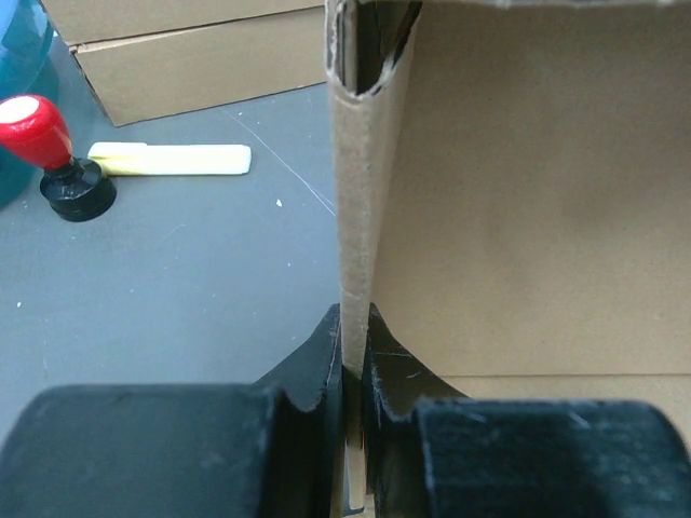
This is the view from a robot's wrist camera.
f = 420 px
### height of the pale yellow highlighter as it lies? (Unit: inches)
It's 0.7 in tall.

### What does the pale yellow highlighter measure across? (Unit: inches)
Approximately 0.8 in.

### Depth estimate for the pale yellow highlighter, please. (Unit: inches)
It's roughly 11.7 in from the lens.

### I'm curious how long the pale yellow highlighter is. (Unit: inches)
Best guess, 4.4 in.

